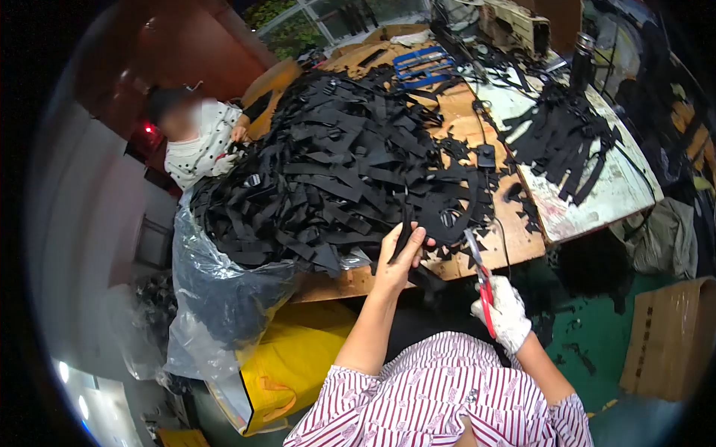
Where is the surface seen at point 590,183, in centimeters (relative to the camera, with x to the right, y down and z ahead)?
(55.9, -10.5, 33.6)

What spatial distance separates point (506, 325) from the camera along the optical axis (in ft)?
0.938

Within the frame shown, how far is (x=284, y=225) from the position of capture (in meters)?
0.465

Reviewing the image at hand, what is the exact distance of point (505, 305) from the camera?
0.995ft

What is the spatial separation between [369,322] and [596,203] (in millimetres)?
582

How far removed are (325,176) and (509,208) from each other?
425 mm

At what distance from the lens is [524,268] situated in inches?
35.68

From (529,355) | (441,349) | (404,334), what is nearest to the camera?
(529,355)

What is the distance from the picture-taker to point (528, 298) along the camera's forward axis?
0.853 metres

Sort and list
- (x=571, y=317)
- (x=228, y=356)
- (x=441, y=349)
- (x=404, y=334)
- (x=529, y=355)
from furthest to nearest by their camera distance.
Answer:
(x=571, y=317) > (x=228, y=356) > (x=404, y=334) > (x=441, y=349) > (x=529, y=355)

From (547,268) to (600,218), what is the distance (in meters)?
0.704

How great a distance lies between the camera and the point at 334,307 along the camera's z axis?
1095 millimetres

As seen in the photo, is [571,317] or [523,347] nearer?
[523,347]

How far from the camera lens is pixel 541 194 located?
405 millimetres

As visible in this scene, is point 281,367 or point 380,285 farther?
point 281,367

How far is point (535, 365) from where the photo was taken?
0.761 ft

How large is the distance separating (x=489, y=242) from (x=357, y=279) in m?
0.329

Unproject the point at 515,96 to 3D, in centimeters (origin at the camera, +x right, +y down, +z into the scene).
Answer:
(48.6, -41.3, 52.3)

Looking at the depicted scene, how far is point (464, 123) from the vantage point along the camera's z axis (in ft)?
1.888

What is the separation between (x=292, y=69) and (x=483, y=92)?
2.005 meters

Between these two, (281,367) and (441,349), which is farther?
(281,367)

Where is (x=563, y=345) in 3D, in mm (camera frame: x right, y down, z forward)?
(980, 599, 660)

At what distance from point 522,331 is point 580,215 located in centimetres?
31.2
